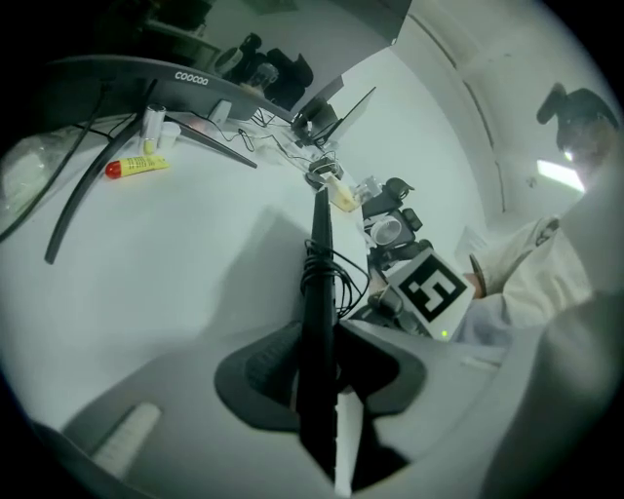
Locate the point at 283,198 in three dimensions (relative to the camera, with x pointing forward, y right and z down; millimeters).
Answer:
(297, -68, -109)

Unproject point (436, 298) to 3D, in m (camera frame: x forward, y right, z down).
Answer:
(0.115, 0.117, 0.047)

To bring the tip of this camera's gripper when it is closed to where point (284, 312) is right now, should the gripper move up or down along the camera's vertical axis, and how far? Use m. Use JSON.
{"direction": "down", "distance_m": 0.025}

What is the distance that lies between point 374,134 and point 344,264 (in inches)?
93.05

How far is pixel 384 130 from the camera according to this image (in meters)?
1.69

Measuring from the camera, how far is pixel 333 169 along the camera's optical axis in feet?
1.67

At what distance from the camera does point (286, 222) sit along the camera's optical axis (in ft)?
0.87

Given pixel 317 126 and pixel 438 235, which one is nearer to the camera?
pixel 317 126

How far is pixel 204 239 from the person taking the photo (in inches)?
5.43

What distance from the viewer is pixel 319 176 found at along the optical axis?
1.573 feet

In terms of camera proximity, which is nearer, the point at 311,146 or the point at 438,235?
the point at 311,146

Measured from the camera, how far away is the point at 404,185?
3.363 feet

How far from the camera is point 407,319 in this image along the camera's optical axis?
0.453ft

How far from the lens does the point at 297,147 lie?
49.6 cm

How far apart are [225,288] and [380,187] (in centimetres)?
63.5

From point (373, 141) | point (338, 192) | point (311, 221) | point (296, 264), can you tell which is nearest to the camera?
point (296, 264)

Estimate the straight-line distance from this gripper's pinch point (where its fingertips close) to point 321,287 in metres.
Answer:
0.02

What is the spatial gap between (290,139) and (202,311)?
72.1cm

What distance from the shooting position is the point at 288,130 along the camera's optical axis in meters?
0.64

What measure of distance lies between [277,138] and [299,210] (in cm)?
36.3

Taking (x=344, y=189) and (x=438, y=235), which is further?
(x=438, y=235)

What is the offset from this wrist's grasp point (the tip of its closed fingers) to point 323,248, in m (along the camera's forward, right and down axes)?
(0.030, 0.000, -0.055)

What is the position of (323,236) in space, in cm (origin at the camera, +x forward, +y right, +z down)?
(14.8, 0.8, -1.4)

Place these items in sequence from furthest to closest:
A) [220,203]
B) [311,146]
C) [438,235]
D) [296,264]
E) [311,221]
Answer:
[438,235] → [311,146] → [311,221] → [296,264] → [220,203]

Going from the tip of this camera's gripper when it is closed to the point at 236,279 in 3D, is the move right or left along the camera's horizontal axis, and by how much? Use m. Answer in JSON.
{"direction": "left", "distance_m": 0.094}

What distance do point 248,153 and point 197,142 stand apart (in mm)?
117

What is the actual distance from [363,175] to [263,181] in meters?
2.20
